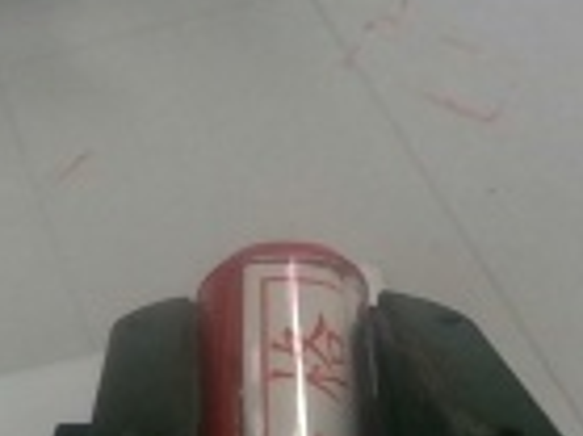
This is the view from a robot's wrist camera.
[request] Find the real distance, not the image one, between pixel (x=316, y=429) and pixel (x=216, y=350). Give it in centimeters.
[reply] 1.4
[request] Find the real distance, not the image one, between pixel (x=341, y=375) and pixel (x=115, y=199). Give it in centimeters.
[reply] 14.1
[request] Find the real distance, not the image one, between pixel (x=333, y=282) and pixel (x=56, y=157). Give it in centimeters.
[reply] 14.8
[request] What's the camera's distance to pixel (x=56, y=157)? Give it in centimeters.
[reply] 22.8
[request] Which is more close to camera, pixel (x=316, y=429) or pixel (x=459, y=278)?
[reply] pixel (x=316, y=429)
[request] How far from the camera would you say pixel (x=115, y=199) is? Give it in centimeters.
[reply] 22.2
